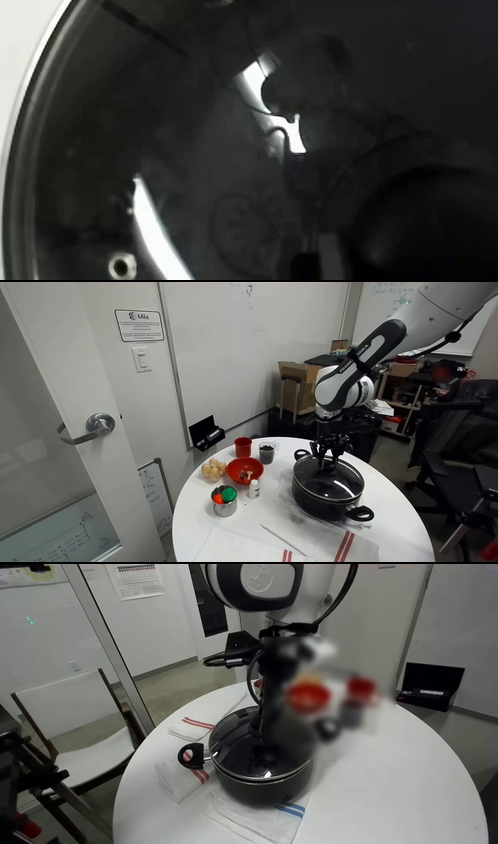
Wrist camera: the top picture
- the spot at <33, 216> to the dark knob seen at <443, 214> dist: 5.4 inches
- the spot at <39, 113> observed depth: 8.6 inches
- the spot at <83, 125> → the spot at <46, 90> length: 1.0 inches
- the dark knob seen at <443, 214> depth: 6.1 inches
- 3D dist the spot at <450, 259> to the spot at <497, 270>: 0.5 inches
